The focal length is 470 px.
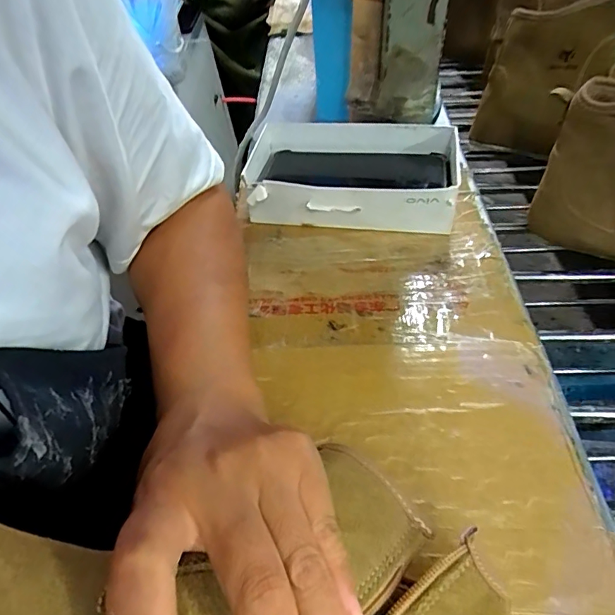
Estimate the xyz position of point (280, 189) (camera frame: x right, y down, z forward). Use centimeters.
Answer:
(-2.3, -10.1, 39.9)

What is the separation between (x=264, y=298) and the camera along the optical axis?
1.230 ft

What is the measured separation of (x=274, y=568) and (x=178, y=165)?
0.23 metres

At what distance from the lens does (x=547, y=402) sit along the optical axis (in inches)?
11.55

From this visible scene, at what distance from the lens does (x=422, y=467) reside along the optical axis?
0.27 metres

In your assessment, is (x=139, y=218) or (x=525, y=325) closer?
(x=139, y=218)

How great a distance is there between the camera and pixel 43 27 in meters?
0.18

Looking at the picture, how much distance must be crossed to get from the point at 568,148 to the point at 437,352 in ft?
0.69

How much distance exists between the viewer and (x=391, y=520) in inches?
8.05

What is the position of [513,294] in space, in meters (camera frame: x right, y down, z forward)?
(0.160, -0.010, 0.361)

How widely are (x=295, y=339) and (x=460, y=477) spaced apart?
14.4 centimetres

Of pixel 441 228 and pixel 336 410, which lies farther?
pixel 441 228

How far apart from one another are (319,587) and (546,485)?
162mm

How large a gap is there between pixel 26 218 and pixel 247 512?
0.454 ft

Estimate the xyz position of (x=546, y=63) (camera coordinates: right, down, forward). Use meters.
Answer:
(0.246, -0.251, 0.478)

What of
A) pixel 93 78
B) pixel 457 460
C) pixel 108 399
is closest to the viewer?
pixel 93 78

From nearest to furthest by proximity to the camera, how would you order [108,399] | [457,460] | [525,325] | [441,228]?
[108,399] → [457,460] → [525,325] → [441,228]

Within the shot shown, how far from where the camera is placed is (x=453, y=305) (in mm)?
358

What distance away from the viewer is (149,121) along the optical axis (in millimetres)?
257

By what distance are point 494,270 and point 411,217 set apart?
81mm

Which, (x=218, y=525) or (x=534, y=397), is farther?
(x=534, y=397)

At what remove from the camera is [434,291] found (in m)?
0.37

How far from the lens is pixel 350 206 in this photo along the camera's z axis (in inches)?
15.71
